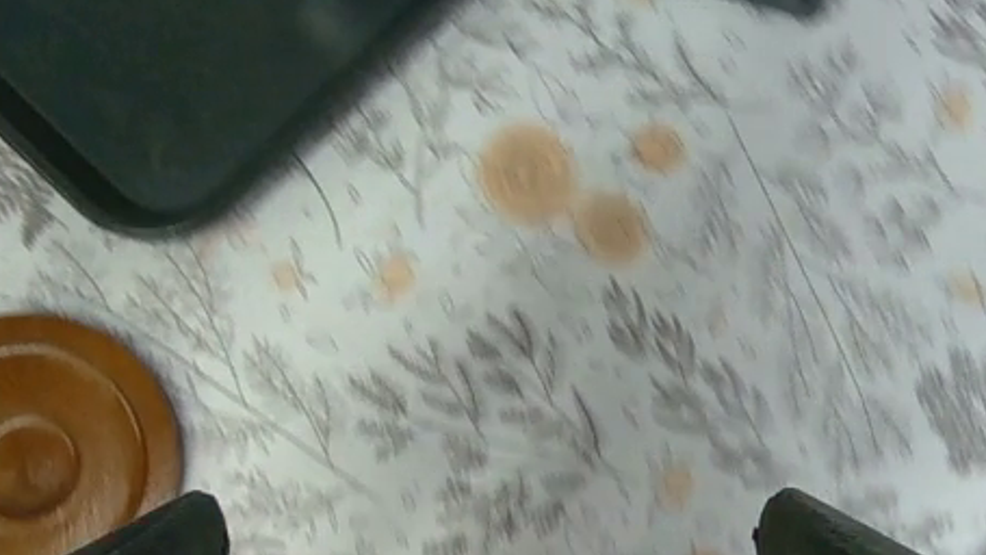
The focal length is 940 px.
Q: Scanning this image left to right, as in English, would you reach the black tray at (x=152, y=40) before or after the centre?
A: Before
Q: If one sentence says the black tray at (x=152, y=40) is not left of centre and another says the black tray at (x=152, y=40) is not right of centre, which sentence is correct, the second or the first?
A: The second
